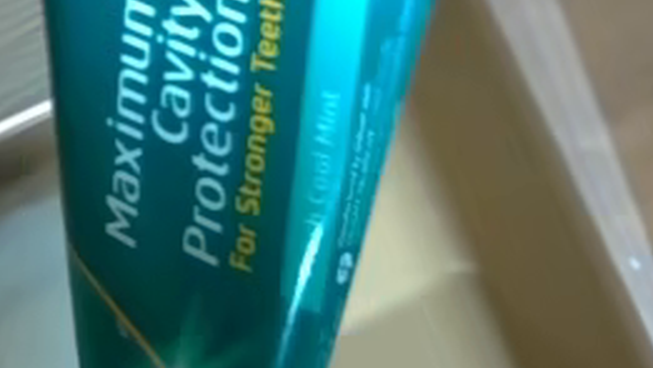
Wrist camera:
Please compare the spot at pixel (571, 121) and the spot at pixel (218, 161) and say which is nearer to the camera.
I'd say the spot at pixel (218, 161).
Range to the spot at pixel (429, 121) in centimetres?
The spot at pixel (429, 121) sits about 33.4 cm away.
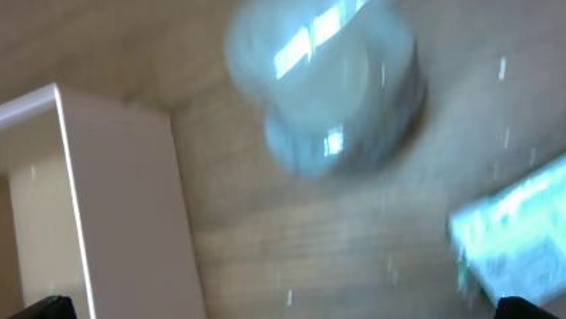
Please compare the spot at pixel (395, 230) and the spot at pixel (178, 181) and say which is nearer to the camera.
I'd say the spot at pixel (395, 230).
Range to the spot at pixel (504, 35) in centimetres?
The spot at pixel (504, 35) sits about 25.3 cm away.
